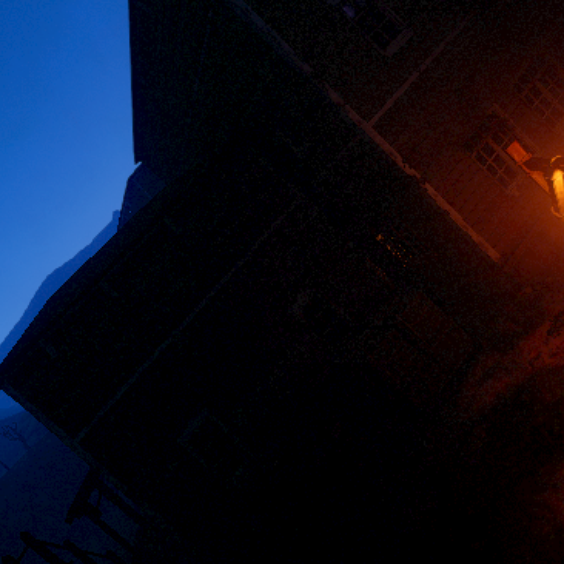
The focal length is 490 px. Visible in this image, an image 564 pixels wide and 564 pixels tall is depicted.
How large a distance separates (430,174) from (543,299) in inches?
134

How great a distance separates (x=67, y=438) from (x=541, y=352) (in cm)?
957

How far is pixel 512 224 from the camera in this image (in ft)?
35.3

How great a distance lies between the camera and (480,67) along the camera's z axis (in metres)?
11.2

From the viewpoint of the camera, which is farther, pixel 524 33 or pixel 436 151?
pixel 524 33

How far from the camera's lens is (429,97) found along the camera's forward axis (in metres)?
10.7

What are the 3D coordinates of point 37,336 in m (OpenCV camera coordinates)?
(-5.23, 1.18, 10.21)

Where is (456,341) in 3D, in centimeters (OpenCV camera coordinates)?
(376, 130, 1086)

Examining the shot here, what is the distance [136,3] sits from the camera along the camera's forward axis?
1175 cm

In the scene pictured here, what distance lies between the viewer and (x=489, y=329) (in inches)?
412

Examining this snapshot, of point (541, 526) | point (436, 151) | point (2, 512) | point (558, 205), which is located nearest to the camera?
point (541, 526)

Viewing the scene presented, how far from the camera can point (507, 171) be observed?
15.3 meters

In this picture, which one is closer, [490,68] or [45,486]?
[490,68]

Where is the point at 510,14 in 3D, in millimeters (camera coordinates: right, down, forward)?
(5118, -6000, 11647)

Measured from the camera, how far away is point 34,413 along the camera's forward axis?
33.3 ft

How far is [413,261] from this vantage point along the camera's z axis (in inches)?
492

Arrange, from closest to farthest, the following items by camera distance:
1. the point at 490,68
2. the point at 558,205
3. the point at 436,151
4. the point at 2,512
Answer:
1. the point at 558,205
2. the point at 436,151
3. the point at 490,68
4. the point at 2,512

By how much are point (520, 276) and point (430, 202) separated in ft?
8.22

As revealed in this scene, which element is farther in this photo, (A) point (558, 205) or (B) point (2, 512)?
(B) point (2, 512)

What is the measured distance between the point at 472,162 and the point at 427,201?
1.34m

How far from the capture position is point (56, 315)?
1047 centimetres

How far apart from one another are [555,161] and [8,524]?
117 ft

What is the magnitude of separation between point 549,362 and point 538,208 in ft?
12.6
